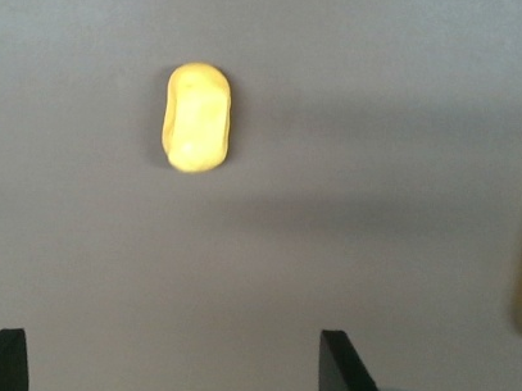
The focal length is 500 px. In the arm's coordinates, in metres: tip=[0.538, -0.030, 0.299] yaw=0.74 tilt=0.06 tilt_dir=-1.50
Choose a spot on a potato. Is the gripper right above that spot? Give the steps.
Potato: at (202, 118)
Where the gripper would land: (206, 197)
Gap right in the picture ≈ 0.000 m
Gap up in the picture ≈ 0.074 m
Picture right, in the arm's axes = (cos(yaw), sin(yaw)) = (cos(0.74), sin(0.74)) = (0.738, 0.674)
Picture up, in the arm's axes = (-sin(yaw), cos(yaw)) = (-0.674, 0.738)
Move = gap right · picture right + gap up · picture up = 0.000 · (0.738, 0.674) + 0.074 · (-0.674, 0.738) = (-0.050, 0.055) m
New position = tip + move = (0.538, -0.030) + (-0.050, 0.055) = (0.488, 0.025) m
Length of the move = √((-0.050)² + 0.055²) = 0.074 m
Lined up (within 0.02 m)? 0.074 ≥ 0.02, so no
